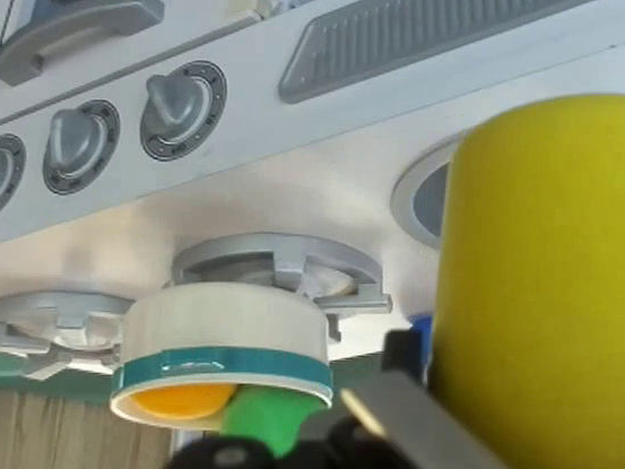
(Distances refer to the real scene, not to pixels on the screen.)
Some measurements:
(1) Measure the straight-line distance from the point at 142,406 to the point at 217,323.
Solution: 3 inches
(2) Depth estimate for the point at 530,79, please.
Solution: 13 inches
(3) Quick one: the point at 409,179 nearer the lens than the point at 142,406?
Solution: yes
